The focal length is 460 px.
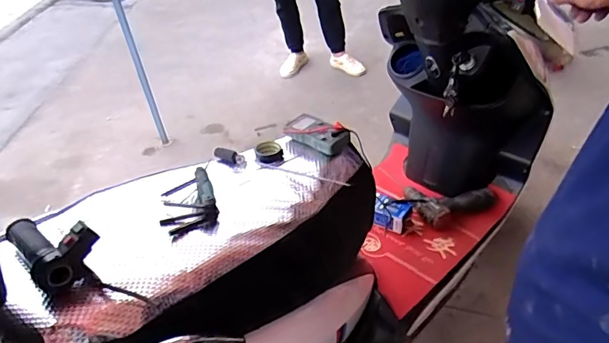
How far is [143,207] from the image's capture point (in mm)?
666

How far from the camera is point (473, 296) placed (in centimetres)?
130.0

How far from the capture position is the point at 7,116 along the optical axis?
227.2cm

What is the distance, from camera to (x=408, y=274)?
1065mm

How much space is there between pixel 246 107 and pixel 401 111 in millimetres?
1184

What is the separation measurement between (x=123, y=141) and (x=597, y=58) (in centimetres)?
217.2

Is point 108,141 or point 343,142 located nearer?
point 343,142

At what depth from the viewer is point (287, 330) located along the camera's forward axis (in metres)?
0.672

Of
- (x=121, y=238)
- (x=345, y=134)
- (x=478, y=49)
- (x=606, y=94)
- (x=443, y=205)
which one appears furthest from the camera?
(x=606, y=94)

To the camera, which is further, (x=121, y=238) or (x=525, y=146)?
(x=525, y=146)

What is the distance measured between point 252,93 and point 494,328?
164.6 cm

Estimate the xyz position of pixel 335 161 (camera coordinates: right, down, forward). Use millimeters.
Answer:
(55, -17, 813)

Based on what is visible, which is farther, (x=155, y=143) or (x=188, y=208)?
(x=155, y=143)

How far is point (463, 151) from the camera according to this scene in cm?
115.3

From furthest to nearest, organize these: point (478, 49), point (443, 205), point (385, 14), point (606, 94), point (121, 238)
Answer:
point (606, 94) → point (443, 205) → point (385, 14) → point (478, 49) → point (121, 238)

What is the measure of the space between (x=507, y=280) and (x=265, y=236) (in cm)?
94.8

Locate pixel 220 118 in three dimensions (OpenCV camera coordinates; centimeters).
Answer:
(-41.3, -26.1, 226.9)

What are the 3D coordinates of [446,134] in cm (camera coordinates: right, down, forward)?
(34.9, -9.2, 113.5)

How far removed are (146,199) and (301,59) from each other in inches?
73.75

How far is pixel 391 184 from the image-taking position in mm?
1306

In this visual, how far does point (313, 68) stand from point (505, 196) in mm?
1477

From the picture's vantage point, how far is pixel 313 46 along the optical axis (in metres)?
2.453

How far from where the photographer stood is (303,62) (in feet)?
7.985
